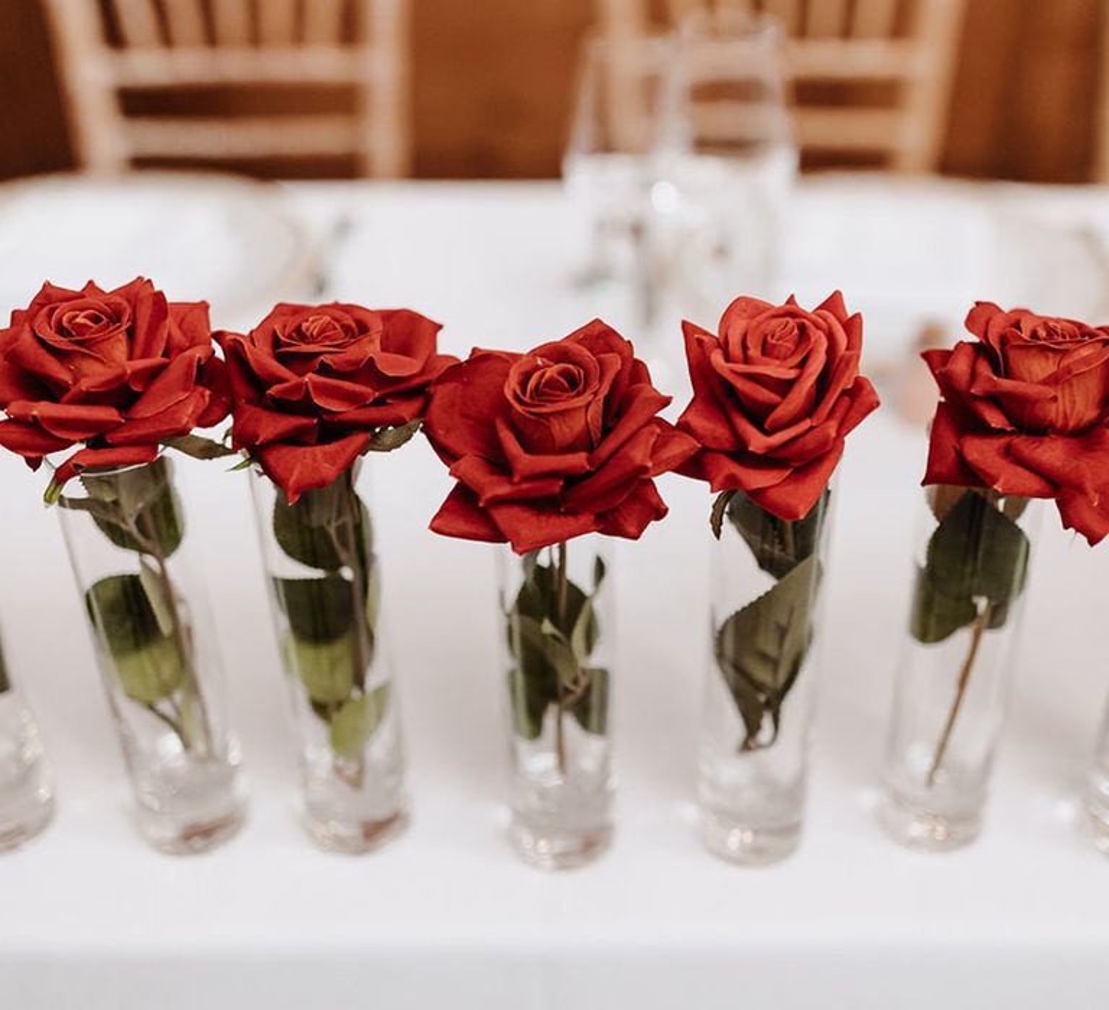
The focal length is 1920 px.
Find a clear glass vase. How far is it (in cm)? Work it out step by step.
Pixel: (156, 652)
Opposite edges: (113, 471), (202, 849)
Apparent span = √((202 - 113)² + (849 - 471)²) = 388 px
True span ≈ 15.2 cm
Distance from the camera = focal length · true span / apparent span = 1920 · 15.2 / 388 = 75.2 cm
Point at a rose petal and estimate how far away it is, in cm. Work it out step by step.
Pixel: (500, 482)
Opposite edges: (451, 472), (556, 494)
Apparent span = √((556 - 451)² + (494 - 472)²) = 107 px
True span ≈ 3.6 cm
Distance from the camera = focal length · true span / apparent span = 1920 · 3.6 / 107 = 64.6 cm
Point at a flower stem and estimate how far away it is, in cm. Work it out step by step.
Pixel: (560, 624)
Opposite edges: (560, 774), (563, 540)
Apparent span = √((563 - 560)² + (774 - 540)²) = 234 px
True span ≈ 8.6 cm
Distance from the camera = focal length · true span / apparent span = 1920 · 8.6 / 234 = 70.6 cm
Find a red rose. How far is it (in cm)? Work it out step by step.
Pixel: (552, 443)
Opposite edges: (442, 458), (688, 437)
Apparent span = √((688 - 442)² + (458 - 437)²) = 247 px
True span ≈ 8.4 cm
Distance from the camera = focal length · true span / apparent span = 1920 · 8.4 / 247 = 65.3 cm
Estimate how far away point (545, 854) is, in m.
0.787
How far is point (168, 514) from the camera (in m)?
0.720
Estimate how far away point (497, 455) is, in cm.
66.5
